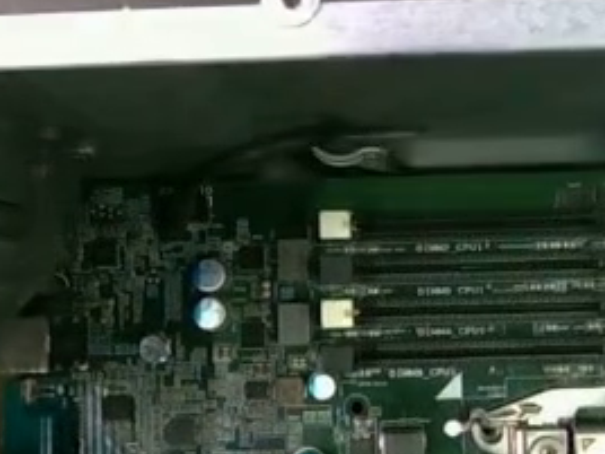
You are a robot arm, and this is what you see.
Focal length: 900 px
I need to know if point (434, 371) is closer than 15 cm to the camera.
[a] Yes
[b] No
b
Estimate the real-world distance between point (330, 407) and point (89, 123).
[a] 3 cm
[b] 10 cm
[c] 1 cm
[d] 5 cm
b
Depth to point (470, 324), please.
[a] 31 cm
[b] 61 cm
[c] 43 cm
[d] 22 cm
d
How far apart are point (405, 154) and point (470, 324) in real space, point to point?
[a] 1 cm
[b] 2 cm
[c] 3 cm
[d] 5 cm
d
